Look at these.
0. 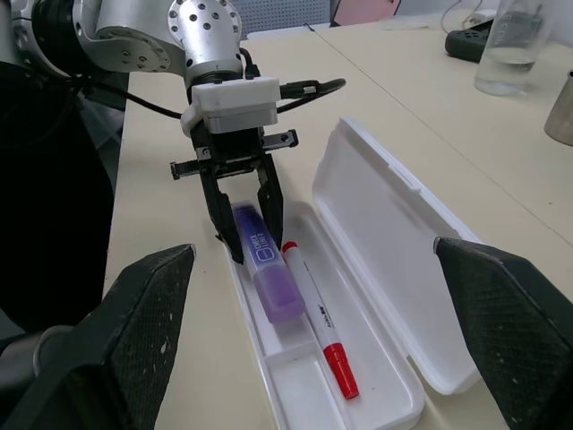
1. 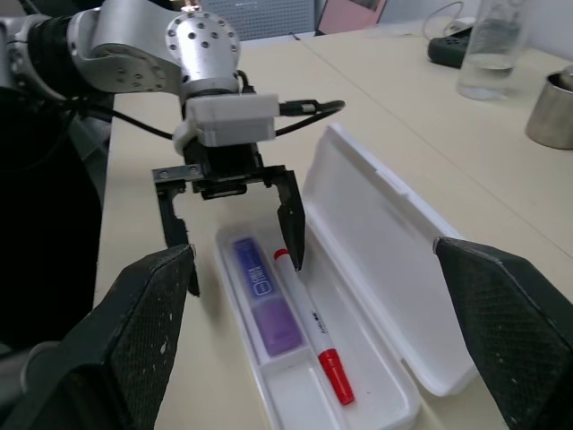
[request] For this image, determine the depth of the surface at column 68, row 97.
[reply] 302 mm
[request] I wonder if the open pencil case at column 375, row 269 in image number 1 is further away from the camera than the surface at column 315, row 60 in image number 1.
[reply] no
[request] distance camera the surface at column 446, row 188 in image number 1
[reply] 386 mm
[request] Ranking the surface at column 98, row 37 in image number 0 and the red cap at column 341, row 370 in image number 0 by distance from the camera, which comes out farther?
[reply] the surface at column 98, row 37 in image number 0
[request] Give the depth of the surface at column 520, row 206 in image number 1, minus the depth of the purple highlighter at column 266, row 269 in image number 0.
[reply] 107 mm
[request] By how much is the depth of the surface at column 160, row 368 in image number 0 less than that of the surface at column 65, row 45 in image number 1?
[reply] 190 mm
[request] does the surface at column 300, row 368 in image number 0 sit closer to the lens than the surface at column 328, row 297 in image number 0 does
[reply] yes
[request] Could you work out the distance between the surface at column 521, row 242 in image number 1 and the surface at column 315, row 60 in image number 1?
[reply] 518 mm
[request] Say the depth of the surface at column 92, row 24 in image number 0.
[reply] 263 mm
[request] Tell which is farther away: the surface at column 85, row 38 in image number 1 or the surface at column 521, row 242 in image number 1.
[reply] the surface at column 521, row 242 in image number 1
